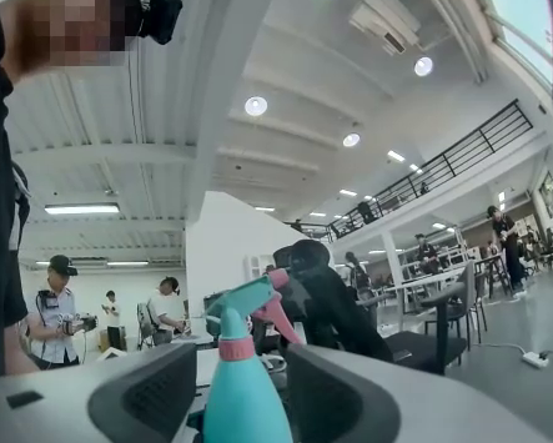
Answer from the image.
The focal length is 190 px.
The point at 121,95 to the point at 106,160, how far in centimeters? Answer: 82 cm.
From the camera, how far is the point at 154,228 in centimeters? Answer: 325 cm.
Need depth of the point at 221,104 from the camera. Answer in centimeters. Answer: 146 cm.
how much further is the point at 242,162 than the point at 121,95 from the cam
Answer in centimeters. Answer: 516 cm.
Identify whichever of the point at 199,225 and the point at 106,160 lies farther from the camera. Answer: The point at 199,225.
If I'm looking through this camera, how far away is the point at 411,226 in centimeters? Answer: 562 cm.
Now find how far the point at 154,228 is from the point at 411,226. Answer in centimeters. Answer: 712 cm.
